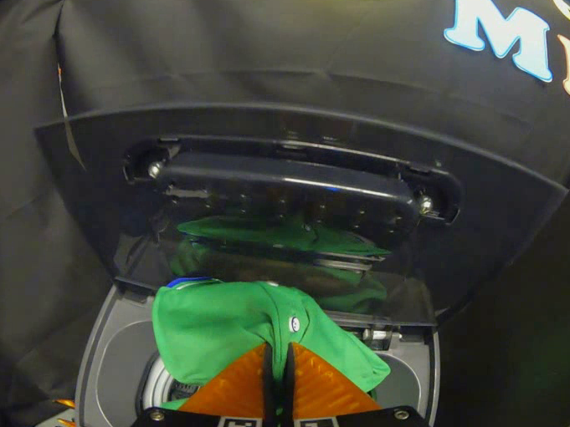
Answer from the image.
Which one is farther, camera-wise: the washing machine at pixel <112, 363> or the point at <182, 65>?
the point at <182, 65>
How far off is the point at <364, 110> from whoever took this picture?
approx. 57.2 cm
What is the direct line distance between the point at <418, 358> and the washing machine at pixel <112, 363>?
approx. 32.1 cm
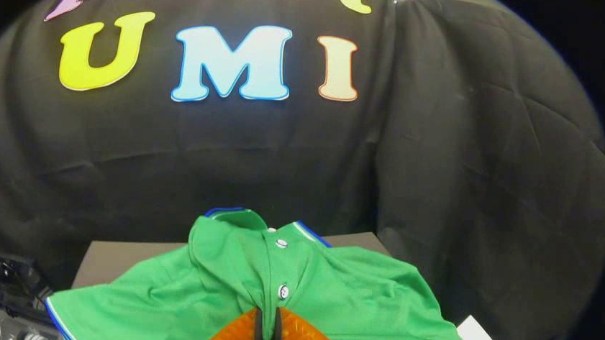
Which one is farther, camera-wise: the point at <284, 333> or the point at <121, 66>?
the point at <121, 66>
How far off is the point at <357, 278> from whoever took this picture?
approx. 18.3 cm
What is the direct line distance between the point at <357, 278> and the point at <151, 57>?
approx. 76.9 cm
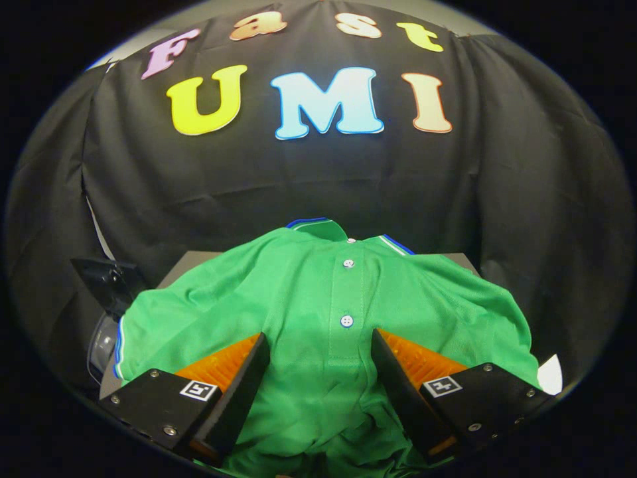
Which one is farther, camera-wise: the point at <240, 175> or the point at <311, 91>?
the point at <240, 175>
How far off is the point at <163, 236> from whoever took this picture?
approx. 70.8 cm
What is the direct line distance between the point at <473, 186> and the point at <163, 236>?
approx. 123.0 cm
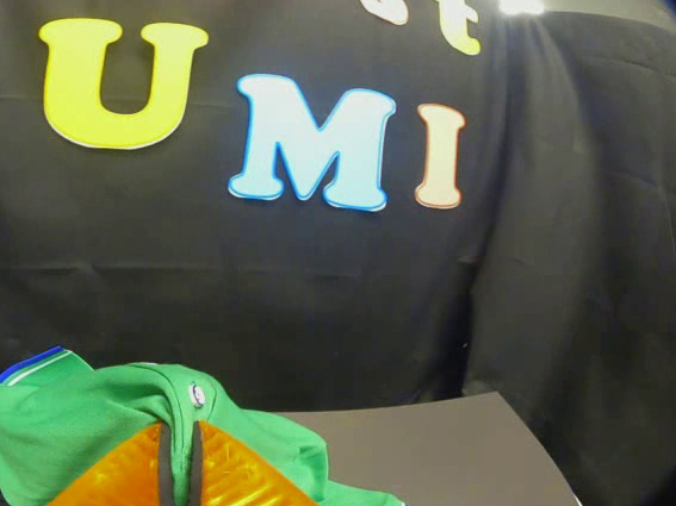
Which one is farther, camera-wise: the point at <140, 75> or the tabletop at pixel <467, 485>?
the point at <140, 75>
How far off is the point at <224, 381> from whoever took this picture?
approx. 85.8 cm
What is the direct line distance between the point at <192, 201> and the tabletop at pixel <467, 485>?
approx. 71.1 cm
